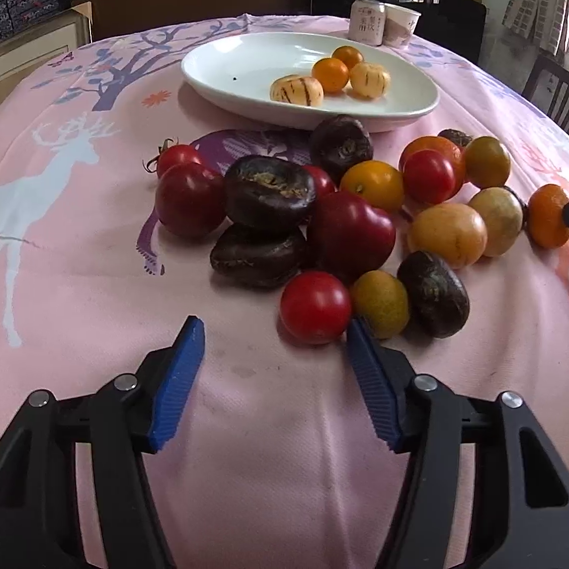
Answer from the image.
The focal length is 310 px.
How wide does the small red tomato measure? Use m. 0.030 meters.
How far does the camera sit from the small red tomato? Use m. 0.115 meters.
